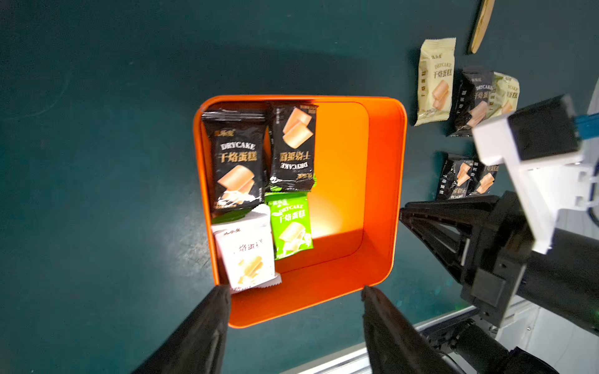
Q1. If a waterline drawn on the image rose steadily from its bottom edge, which of the pale yellow packet at (437, 60) or the black packet at (236, 129) would it reach first?
A1. the black packet

Q2. Suppose a light puff of air blows the black packet at (236, 129) slightly toward the camera's right. Do the black packet at (236, 129) and the pale yellow packet at (437, 60) end up further apart or closer together?
A2. closer together

Q3. Held up as a printed transparency and seen from its reverse side, which side of the pale yellow packet at (437, 60) would the black packet at (236, 129) be on, left or right?
A3. right

Q4. Using top-left origin pixel coordinates, which of the black packet at (236, 129) or the pale yellow packet at (437, 60) has the maximum vertical coordinate?
A4. the black packet

